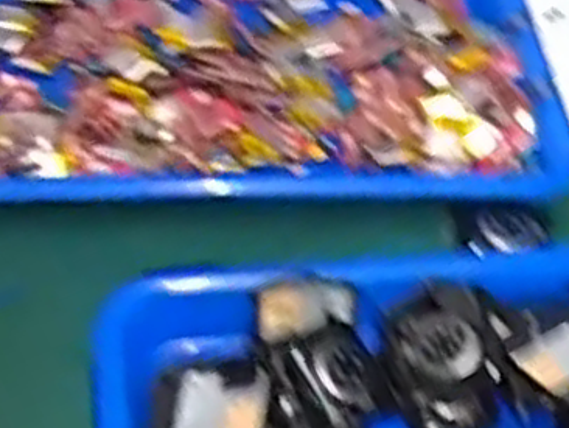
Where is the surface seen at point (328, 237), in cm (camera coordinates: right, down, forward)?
(2.1, 1.1, 52.0)

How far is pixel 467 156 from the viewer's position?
1.720 ft

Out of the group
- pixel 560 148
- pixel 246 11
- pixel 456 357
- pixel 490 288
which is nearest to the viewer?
pixel 456 357

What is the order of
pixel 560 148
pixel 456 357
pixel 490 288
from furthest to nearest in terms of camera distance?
pixel 560 148 > pixel 490 288 > pixel 456 357

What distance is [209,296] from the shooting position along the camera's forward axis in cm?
45.0

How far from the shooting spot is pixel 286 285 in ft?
1.476

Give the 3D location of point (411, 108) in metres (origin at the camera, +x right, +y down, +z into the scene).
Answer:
(0.062, -0.052, 0.532)

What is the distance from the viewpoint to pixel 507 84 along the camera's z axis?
0.538m

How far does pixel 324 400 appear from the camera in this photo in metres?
0.423

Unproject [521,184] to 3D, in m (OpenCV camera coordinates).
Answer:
(0.109, -0.014, 0.505)

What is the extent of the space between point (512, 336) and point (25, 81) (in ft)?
0.860

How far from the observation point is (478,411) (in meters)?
0.444

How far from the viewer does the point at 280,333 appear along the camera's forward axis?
44.5cm

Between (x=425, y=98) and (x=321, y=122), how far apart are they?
2.05 inches

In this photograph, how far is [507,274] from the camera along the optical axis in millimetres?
468

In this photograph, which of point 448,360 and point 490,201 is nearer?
point 448,360

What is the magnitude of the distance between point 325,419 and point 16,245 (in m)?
0.167

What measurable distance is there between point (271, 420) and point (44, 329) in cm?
16.2

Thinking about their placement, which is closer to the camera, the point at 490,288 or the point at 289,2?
the point at 490,288

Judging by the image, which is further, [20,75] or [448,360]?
[20,75]

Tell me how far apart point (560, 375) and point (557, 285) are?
49 millimetres

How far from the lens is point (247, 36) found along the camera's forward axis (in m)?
0.569

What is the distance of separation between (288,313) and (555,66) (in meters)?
0.223
